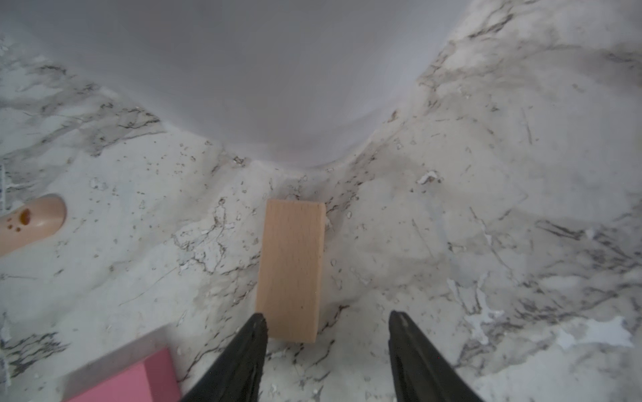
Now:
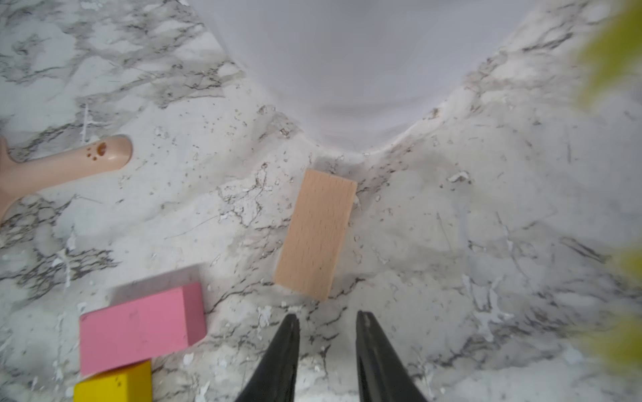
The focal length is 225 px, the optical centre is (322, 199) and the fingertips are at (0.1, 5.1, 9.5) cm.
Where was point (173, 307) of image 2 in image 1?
[136, 386]
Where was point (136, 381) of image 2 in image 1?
out of view
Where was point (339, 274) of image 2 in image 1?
[321, 306]
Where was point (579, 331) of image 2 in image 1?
[568, 313]
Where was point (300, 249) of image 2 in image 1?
[275, 290]
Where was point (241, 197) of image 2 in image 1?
[200, 241]
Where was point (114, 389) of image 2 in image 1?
out of view
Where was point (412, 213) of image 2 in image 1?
[386, 224]
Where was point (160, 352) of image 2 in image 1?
out of view
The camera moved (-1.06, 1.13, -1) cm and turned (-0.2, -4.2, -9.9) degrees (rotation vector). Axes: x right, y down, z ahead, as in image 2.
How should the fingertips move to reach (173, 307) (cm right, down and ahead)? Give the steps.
Same point in image 1: (136, 386)
Lens distortion: small
Without the rotation = (136, 386) rotated by (0.2, 4.2, 9.9) degrees = (136, 342)
Parallax in x = 136 - 173 = -37 px
Pixels from centre = 136 - 322 = -186 px
Depth = (focal length * move right - pixels from centre * move ahead) / parallax = (225 * (-1.06) - (-186) * (-1)) / (-37) = (-238.5 - 186) / (-37) = -424.5 / (-37) = 11.5 cm
Right of the camera ≈ -7.6 cm
Down from the camera ≈ 5.1 cm
From the fingertips = (right, down, depth) - fingertips = (-7.6, 5.1, 11.5) - (0.1, 5.1, 9.5) = (-7.7, 0.0, 2.0) cm
Between the fingers? no
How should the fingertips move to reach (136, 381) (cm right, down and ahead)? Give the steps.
Same point in image 1: out of view, so can't triangulate
Estimated depth ≈ 11.7 cm
Right of the camera ≈ -9.7 cm
Down from the camera ≈ 8.8 cm
From the fingertips = (right, down, depth) - fingertips = (-9.7, 8.8, 11.7) - (0.1, 5.1, 9.5) = (-9.8, 3.7, 2.2) cm
Between the fingers? no
